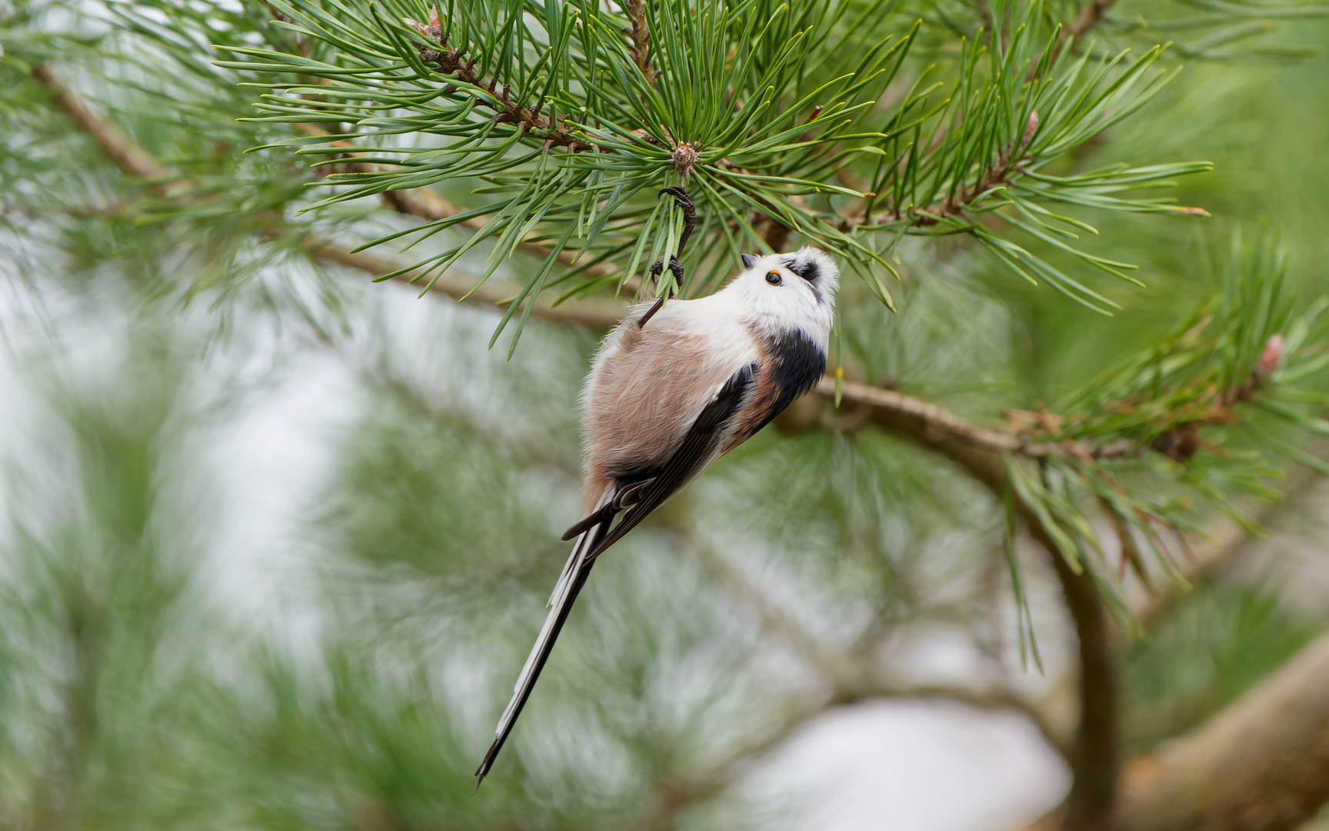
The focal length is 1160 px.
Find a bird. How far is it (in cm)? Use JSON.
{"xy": [684, 407], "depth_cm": 26.0}
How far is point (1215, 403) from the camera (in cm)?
28.7
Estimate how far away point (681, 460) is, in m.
0.254
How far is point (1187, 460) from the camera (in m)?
0.282
